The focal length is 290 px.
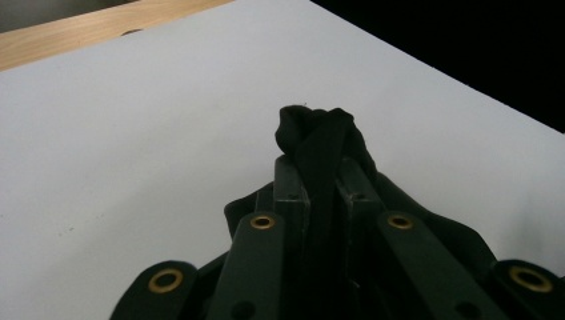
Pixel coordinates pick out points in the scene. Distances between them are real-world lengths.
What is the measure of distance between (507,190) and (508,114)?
14.0 cm

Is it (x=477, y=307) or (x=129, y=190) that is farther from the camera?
(x=129, y=190)

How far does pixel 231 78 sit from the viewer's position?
0.987ft

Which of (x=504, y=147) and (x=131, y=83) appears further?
(x=504, y=147)

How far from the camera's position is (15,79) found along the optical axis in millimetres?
245

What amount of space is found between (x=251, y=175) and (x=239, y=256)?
0.555ft

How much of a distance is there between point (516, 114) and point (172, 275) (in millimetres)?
445

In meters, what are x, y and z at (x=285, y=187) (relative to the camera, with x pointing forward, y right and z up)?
(0.088, 0.001, -0.009)

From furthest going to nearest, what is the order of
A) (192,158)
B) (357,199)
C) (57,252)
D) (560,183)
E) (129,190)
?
(560,183), (192,158), (129,190), (57,252), (357,199)

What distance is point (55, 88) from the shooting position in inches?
9.74

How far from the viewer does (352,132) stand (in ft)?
0.388

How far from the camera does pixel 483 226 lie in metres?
0.240

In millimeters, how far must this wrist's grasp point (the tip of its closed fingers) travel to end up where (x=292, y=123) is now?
30

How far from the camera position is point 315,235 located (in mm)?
83

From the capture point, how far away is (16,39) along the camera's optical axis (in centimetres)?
30.4

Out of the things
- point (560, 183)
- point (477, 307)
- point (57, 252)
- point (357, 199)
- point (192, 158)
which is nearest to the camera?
point (477, 307)

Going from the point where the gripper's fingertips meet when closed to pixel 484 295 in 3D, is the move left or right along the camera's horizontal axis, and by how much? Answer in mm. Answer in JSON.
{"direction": "right", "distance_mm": 25}

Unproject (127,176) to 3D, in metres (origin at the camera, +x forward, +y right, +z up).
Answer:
(0.208, -0.112, -0.012)

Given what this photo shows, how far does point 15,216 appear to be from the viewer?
17.8cm

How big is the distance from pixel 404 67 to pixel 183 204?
13.01 inches

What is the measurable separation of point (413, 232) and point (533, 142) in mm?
370

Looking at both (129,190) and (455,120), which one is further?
(455,120)

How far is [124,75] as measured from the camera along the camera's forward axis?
0.898ft

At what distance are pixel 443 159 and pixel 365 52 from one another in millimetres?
184

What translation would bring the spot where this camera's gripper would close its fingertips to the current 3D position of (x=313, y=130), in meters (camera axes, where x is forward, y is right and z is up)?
(0.008, 0.003, 0.019)

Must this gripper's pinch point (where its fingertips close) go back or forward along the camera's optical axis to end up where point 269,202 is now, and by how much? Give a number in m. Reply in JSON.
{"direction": "back", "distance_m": 0.020}

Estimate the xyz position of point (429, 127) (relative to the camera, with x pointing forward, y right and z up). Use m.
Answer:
(0.310, 0.160, 0.035)
